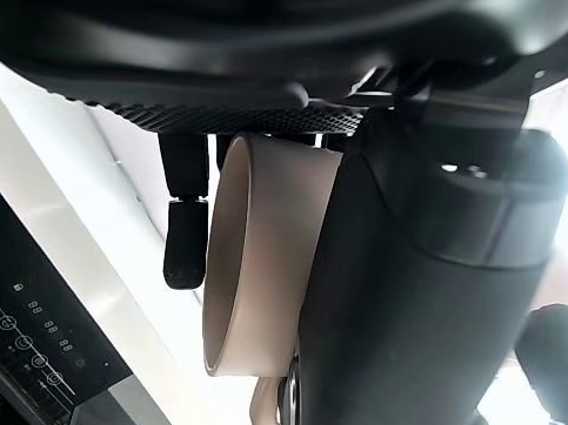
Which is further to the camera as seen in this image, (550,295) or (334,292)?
(550,295)

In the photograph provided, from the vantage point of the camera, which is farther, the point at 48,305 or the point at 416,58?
the point at 48,305

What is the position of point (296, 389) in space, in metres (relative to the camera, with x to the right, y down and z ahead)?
(0.003, 0.044, 0.091)

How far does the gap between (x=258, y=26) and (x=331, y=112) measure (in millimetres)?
61

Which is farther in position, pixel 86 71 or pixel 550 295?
pixel 550 295

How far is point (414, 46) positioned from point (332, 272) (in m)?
0.04

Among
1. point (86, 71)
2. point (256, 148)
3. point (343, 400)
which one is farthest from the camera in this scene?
point (256, 148)

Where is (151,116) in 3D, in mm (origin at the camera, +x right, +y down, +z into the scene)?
(-35, -25, 92)

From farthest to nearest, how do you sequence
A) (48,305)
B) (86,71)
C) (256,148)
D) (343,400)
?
(48,305) → (256,148) → (343,400) → (86,71)

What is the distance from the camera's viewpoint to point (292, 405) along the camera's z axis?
91 mm

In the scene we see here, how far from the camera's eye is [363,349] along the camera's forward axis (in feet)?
0.21

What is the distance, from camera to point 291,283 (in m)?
0.09

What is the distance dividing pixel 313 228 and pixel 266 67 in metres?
0.05

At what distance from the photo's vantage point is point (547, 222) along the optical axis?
52 mm

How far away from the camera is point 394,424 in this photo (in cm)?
7.1

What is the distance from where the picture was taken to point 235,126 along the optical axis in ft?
0.36

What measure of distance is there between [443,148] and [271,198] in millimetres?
46

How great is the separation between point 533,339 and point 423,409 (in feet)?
0.19

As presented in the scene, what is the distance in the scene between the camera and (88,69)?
5.2 centimetres

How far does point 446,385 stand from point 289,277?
39mm

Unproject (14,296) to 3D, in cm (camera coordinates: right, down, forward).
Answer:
(-25.0, 7.8, 32.5)

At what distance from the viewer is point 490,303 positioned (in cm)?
5.7

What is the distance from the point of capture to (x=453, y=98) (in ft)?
0.17
